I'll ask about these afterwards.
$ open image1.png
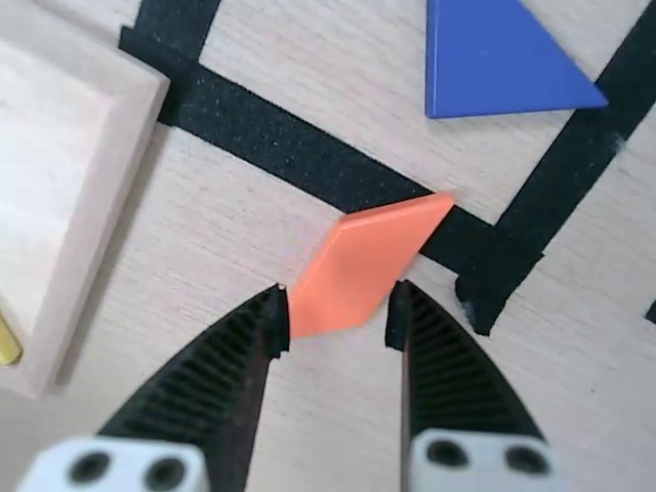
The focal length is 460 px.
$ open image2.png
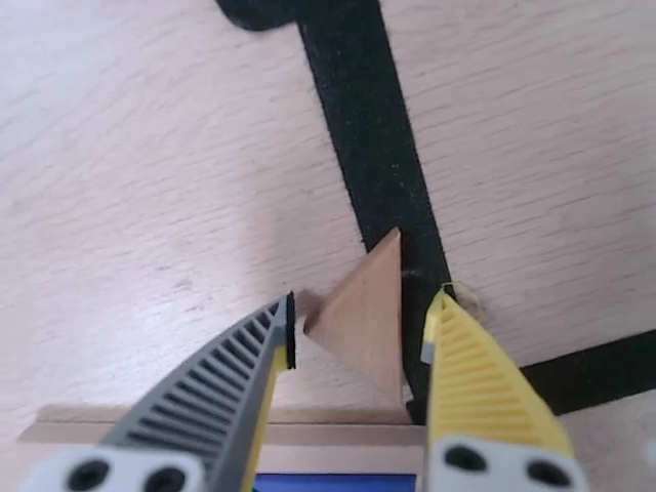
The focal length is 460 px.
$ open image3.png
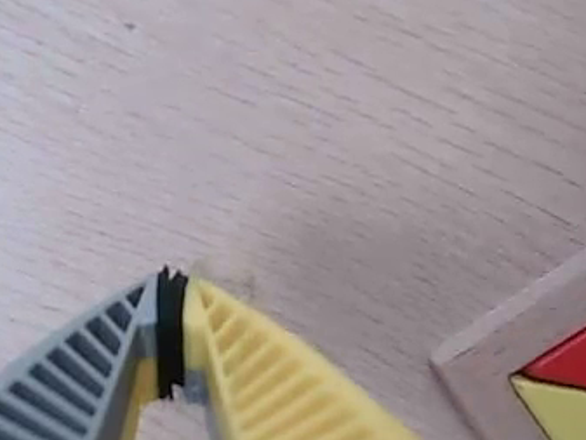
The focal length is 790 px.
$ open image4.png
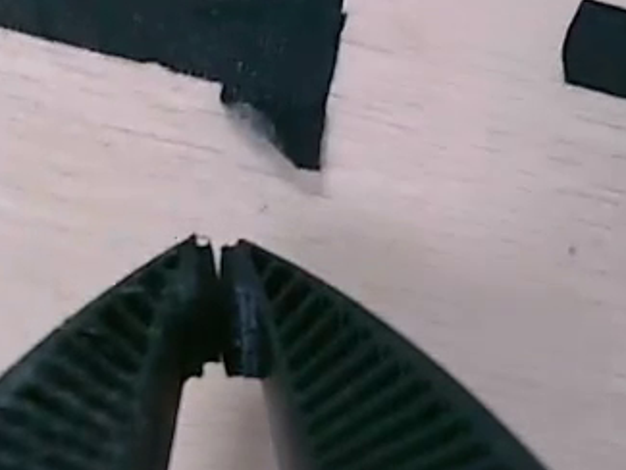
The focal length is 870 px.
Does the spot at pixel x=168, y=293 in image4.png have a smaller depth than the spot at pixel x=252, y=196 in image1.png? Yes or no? yes
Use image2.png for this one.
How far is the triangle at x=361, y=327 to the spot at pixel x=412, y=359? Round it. 2 cm
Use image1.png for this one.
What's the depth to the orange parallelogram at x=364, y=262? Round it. 14 cm
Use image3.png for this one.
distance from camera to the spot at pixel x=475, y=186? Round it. 16 cm
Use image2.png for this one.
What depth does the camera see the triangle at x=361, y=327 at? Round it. 11 cm
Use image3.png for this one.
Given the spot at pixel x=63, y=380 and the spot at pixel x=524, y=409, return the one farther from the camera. the spot at pixel x=524, y=409
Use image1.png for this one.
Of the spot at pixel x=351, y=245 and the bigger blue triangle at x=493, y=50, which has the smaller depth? the bigger blue triangle at x=493, y=50
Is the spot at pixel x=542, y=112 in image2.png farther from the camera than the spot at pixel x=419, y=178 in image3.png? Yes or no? no
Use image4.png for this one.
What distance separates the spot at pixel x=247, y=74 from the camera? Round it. 15 cm
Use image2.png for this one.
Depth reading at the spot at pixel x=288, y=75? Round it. 11 cm
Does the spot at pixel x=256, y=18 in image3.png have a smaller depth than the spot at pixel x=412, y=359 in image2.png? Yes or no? no
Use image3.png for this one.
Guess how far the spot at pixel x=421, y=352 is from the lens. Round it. 16 cm
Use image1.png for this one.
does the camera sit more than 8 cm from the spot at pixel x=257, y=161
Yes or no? yes
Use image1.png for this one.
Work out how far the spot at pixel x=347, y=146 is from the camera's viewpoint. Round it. 14 cm
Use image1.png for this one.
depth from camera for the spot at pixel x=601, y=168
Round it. 14 cm
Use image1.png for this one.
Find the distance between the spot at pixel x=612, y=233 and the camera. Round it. 15 cm
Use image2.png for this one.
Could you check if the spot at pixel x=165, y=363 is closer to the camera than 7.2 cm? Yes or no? no
